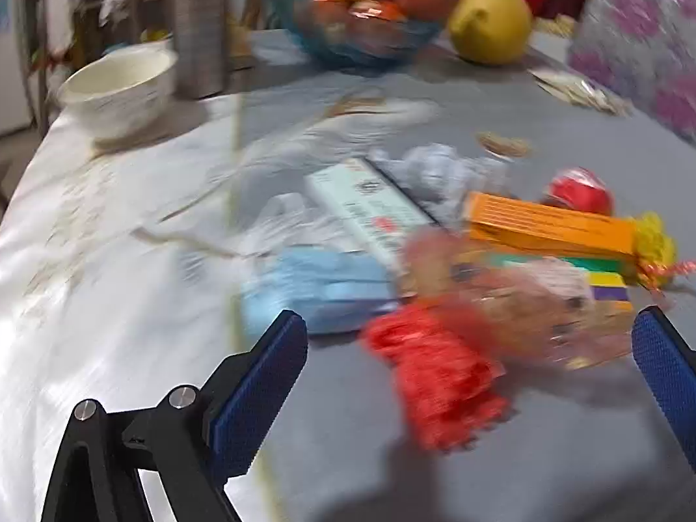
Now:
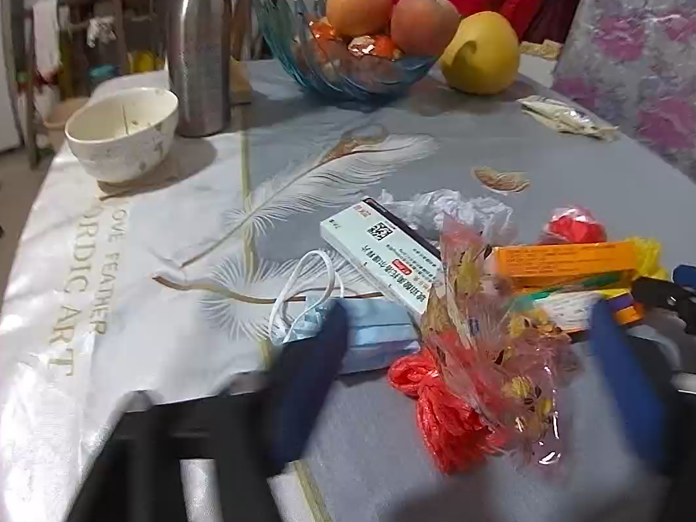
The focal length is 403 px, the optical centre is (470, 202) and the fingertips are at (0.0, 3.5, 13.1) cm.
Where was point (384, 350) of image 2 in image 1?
[357, 309]
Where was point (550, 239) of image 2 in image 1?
[549, 201]
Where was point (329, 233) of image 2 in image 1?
[314, 188]
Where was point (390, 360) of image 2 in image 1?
[365, 320]
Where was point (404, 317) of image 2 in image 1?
[382, 275]
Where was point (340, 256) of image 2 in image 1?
[322, 213]
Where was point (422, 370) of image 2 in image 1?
[403, 331]
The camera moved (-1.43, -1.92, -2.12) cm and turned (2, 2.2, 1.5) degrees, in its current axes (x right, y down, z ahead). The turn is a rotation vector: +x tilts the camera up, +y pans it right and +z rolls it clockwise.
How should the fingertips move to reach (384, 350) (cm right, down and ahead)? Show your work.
Same point in image 1: (357, 309)
Lens distortion: small
Corrected for the turn = (357, 309) rotated by (-2, -2.2, -1.5) degrees = (342, 329)
Shift in x = 342 - 384 = -42 px
Pixels from centre = 342 - 470 = -128 px
Depth = (focal length * move right - pixels from centre * move ahead) / shift = (403 * (-1.43) - (-128) * (-2.12)) / (-42) = (-576.29 - 271.36) / (-42) = -847.65 / (-42) = 20.2 cm
Right of the camera ≈ -4.6 cm
Down from the camera ≈ 7.9 cm
Offset = (right, down, depth) - fingertips = (-4.6, 7.9, 20.2) - (0.0, 3.5, 13.1) = (-4.6, 4.4, 7.1) cm
Would the fingertips close on that exact spot? no
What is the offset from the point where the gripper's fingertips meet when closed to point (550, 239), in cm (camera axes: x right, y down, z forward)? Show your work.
Same point in image 1: (549, 201)
Lens distortion: small
Corrected for the turn = (549, 201) rotated by (-2, -2.2, -1.5) degrees = (533, 213)
Shift in y = 213 - 239 = -26 px
Pixels from centre = 213 - 202 = 11 px
Depth = (focal length * move down - pixels from centre * move ahead) / shift = (403 * (-1.92) - 11 * (-2.12)) / (-26) = (-773.76 - (-23.32)) / (-26) = -750.44 / (-26) = 28.9 cm
Right of the camera = (x - centre x) * depth / focal length = (550 - 470) * 28.9 / 403 = 5.7 cm
Down from the camera = (y - centre y) * depth / focal length = (239 - 202) * 28.9 / 403 = 2.7 cm
Offset = (right, down, depth) - fingertips = (5.7, 2.7, 28.9) - (0.0, 3.5, 13.1) = (5.7, -0.8, 15.8) cm
Would the fingertips close on that exact spot? no
